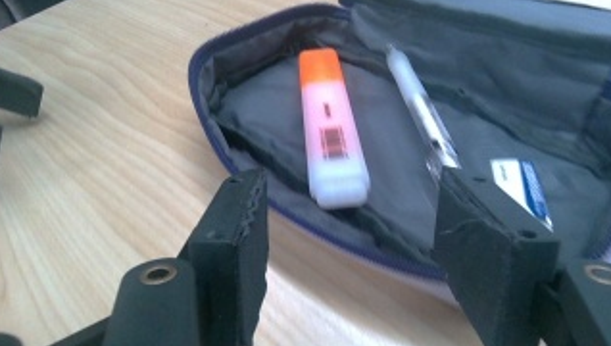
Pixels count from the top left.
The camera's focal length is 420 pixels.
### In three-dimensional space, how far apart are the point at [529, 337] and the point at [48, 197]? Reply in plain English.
I get 24.4 centimetres.

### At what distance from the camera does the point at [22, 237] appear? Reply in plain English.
Its depth is about 21.6 centimetres.

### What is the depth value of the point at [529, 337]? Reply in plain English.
Its depth is about 7.3 centimetres.

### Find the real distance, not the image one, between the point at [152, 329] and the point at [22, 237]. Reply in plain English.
Close to 20.3 centimetres.

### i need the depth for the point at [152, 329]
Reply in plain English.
5.7 centimetres from the camera.

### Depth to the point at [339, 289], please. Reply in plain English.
Estimated at 17.0 centimetres.

